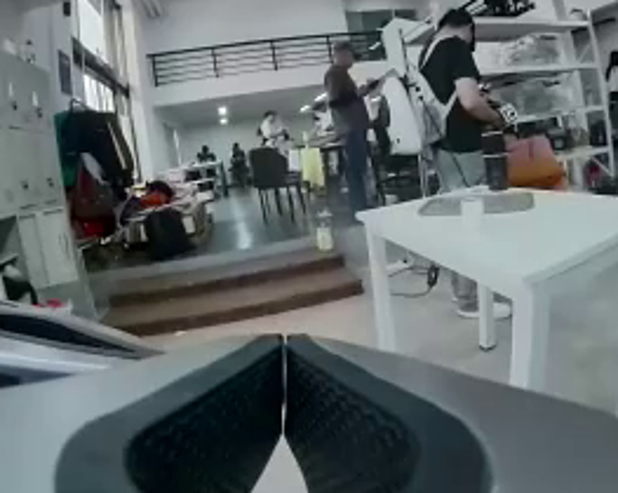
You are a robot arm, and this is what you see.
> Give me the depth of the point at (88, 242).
I'd say 285 centimeters.
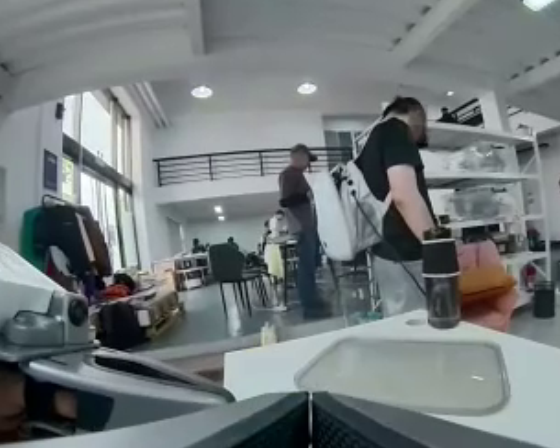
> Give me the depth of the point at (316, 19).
I'd say 221 centimeters.
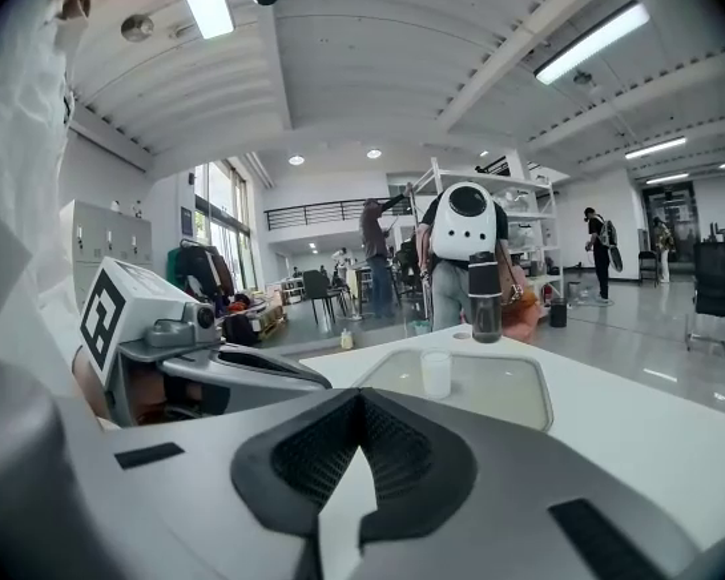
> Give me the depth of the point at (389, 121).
I'd say 208 centimeters.
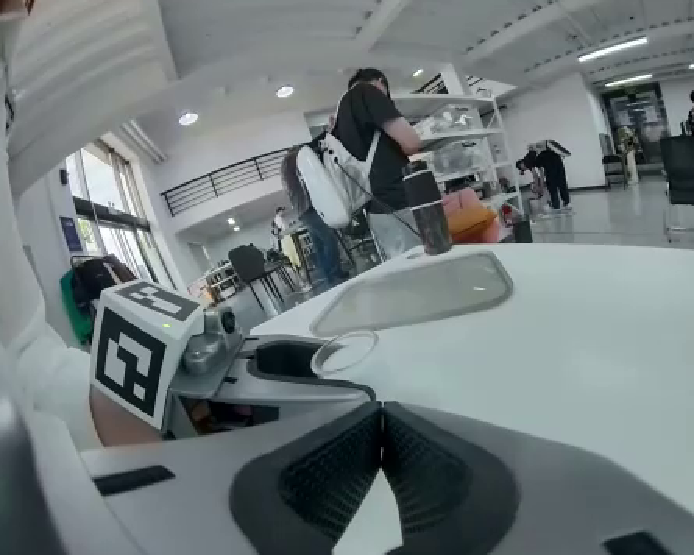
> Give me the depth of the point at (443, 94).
I'd say 200 centimeters.
